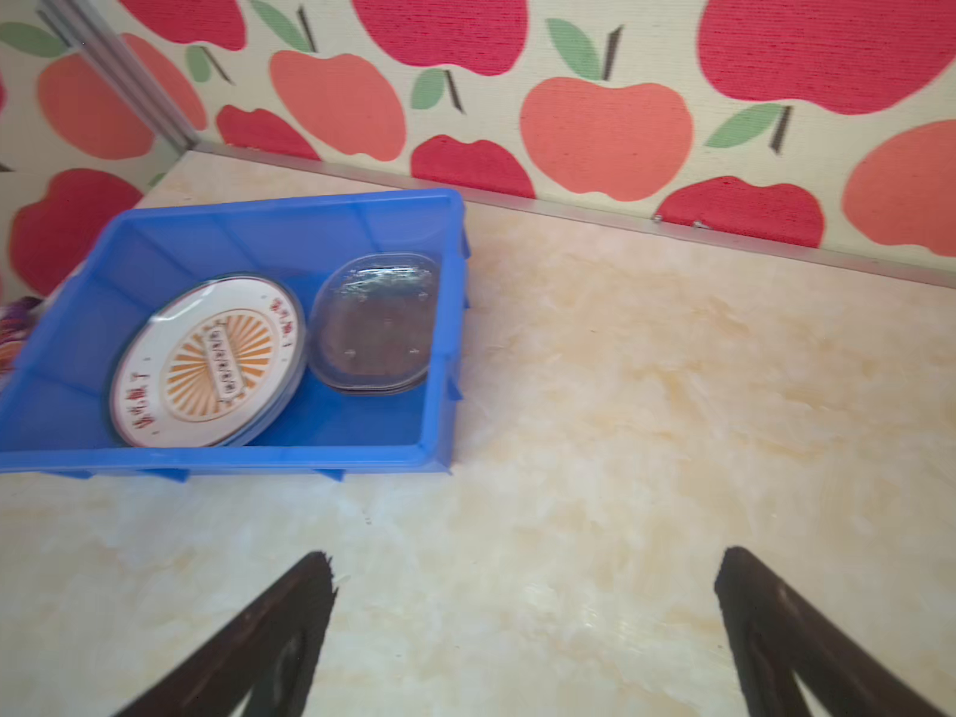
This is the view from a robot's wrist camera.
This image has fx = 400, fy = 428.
fingertip distance (the blue plastic bin located at (288, 240)) (millimeters) ... 445
fingertip distance (the glossy sunburst plate located at (209, 371)) (millimeters) ... 432
